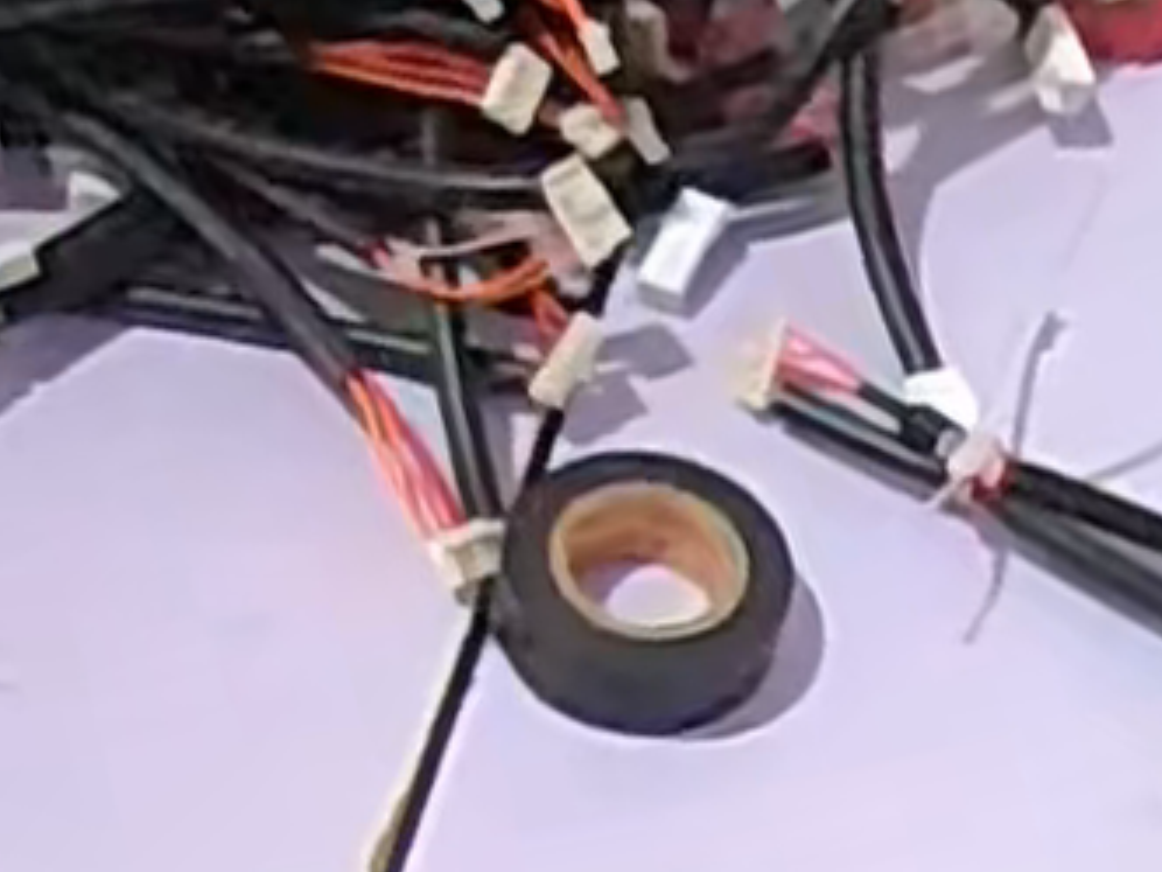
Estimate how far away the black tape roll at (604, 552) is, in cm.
46.9
